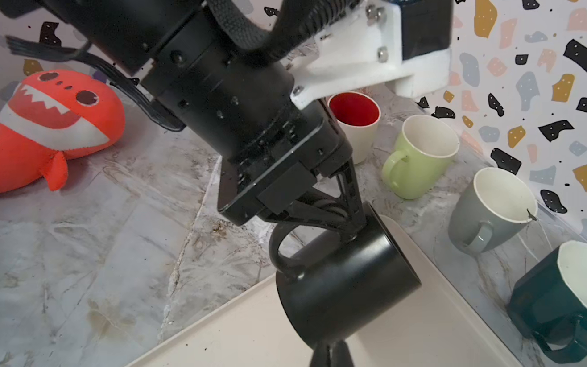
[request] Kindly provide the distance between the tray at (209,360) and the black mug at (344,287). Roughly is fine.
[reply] 18cm
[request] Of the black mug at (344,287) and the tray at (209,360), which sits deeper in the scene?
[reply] The tray
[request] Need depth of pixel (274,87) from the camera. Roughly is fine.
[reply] 15cm
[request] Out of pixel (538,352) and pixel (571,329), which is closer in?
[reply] Pixel (571,329)
